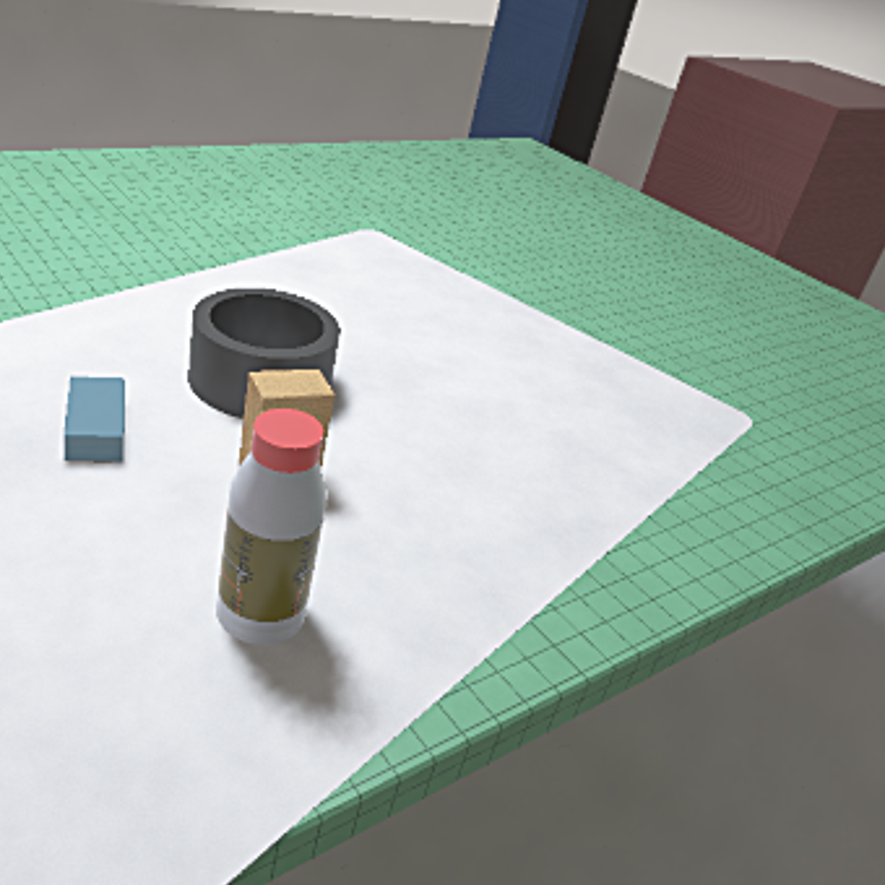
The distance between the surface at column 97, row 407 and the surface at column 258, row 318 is 5.8 inches.
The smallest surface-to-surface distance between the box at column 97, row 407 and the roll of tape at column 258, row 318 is 1.8 inches.
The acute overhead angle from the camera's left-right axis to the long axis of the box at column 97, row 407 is 74 degrees.
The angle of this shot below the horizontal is 33 degrees.
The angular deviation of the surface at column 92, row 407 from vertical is 90 degrees.
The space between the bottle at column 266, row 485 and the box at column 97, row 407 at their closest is 4.5 inches.
